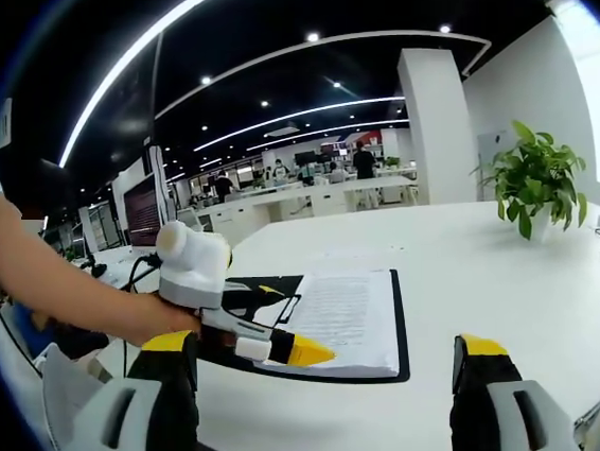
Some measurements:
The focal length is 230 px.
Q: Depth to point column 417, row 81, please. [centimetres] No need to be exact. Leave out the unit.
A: 211
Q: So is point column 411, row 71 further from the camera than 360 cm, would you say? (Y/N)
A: N
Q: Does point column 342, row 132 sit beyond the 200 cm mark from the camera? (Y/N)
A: Y
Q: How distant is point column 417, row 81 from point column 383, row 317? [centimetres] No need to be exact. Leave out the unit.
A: 298
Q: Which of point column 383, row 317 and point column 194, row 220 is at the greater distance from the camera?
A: point column 194, row 220
